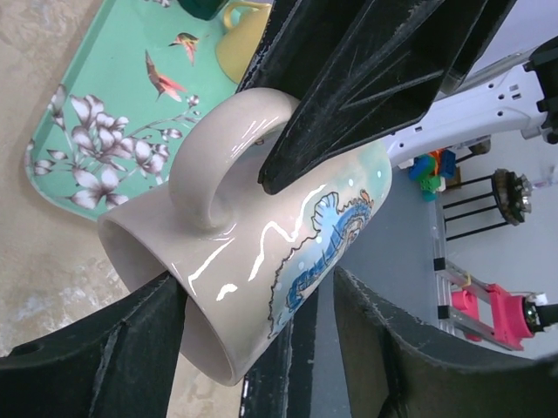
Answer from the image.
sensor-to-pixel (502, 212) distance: 2.09 m
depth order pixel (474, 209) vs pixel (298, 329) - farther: pixel (474, 209)
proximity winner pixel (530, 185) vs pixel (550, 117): pixel (550, 117)
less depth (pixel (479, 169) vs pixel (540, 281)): pixel (540, 281)
